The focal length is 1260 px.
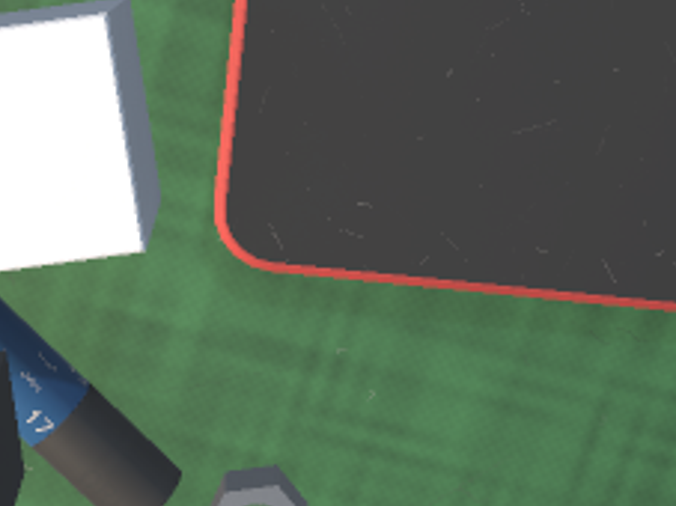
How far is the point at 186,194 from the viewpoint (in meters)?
0.213

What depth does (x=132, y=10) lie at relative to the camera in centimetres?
20.4

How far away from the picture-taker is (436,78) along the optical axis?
7.98 inches

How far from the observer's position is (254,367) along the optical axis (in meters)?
0.223

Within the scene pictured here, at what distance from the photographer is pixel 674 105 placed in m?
0.207

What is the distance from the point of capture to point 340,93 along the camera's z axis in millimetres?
202
